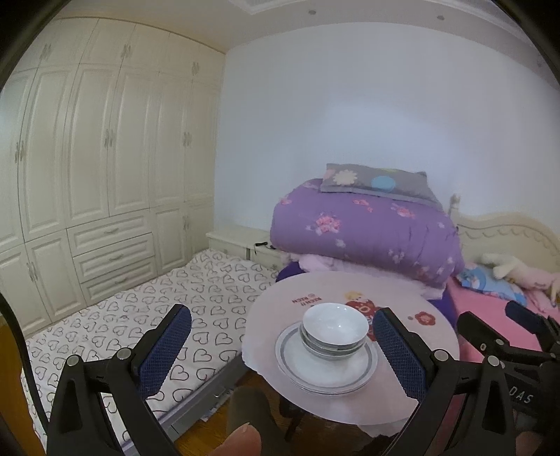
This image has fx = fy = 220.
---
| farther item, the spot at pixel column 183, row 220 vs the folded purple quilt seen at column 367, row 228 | The spot at pixel column 183, row 220 |
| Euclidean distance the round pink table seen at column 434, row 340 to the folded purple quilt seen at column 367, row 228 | 64 cm |
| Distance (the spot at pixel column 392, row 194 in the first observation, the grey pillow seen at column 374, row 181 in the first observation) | 13 cm |
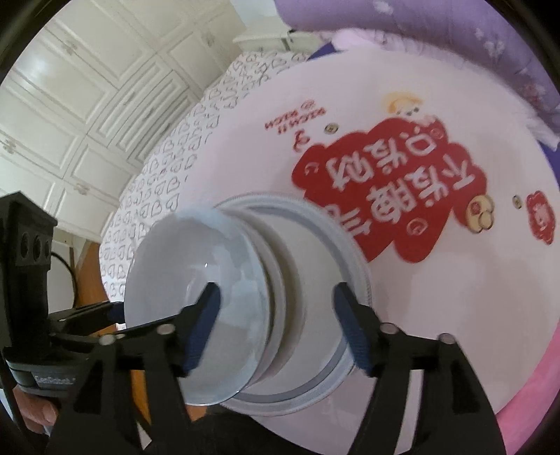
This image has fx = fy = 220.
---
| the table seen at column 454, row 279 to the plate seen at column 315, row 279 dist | 14 cm |
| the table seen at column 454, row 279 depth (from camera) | 14 cm |
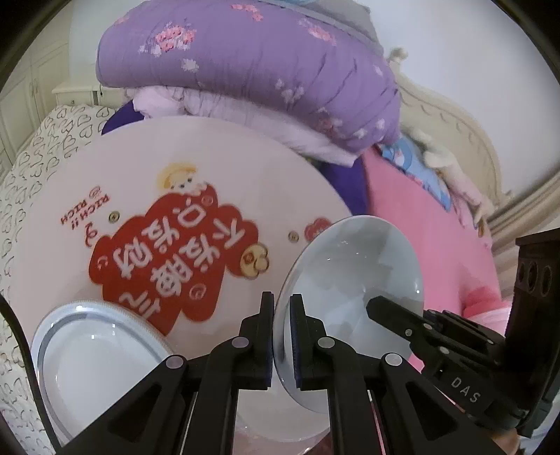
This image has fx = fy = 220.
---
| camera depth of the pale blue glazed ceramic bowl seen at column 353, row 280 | 16 cm |
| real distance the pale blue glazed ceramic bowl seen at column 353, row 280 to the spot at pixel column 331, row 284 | 2 cm |
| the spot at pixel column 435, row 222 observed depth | 100 cm |
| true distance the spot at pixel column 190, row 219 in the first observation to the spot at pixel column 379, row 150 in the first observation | 180 cm |
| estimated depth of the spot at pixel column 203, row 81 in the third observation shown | 39 cm |
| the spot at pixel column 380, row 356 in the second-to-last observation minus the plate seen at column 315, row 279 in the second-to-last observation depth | -12 cm |
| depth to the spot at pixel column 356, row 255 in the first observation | 104 cm |
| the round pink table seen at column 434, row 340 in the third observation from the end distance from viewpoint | 47 cm |
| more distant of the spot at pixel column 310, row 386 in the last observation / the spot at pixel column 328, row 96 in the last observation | The spot at pixel column 328, row 96 in the last observation |
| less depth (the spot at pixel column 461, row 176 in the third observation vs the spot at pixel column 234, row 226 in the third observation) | The spot at pixel column 234, row 226 in the third observation |
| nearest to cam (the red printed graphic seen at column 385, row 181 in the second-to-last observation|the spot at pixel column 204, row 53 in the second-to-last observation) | The red printed graphic seen at column 385, row 181 in the second-to-last observation |
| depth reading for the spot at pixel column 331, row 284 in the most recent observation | 16 cm |
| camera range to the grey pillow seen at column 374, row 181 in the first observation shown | 123 cm |
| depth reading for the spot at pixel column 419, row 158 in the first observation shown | 130 cm |
